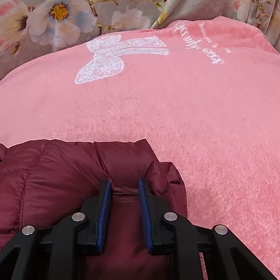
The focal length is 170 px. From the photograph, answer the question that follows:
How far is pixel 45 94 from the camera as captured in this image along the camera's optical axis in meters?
0.295

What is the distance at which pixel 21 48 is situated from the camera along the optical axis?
389 millimetres

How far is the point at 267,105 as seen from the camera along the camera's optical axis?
18.3 cm

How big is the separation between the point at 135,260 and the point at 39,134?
0.219 m

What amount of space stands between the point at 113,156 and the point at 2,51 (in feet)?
1.918

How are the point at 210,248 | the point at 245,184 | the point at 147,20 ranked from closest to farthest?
the point at 210,248, the point at 245,184, the point at 147,20

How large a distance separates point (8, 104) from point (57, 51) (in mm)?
269

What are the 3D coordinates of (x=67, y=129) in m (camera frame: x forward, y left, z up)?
(0.212, 0.098, 0.015)

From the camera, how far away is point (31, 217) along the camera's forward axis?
79mm

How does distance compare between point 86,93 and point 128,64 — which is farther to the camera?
point 128,64

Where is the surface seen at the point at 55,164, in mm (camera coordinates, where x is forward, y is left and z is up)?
(110, 61, -17)

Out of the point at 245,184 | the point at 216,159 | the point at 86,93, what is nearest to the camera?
the point at 245,184

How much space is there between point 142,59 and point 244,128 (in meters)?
0.237

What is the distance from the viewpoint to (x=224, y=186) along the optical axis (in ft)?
0.412

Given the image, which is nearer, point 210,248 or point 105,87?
point 210,248

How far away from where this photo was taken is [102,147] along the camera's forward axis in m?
0.131

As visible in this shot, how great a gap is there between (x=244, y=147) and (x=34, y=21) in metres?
0.594

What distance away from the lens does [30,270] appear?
0.038m

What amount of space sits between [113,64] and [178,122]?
0.705 feet

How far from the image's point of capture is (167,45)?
0.386 m

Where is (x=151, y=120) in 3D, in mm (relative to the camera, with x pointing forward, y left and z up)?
(195, -13, 23)

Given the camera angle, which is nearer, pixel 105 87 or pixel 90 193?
pixel 90 193

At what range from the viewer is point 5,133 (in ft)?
0.802
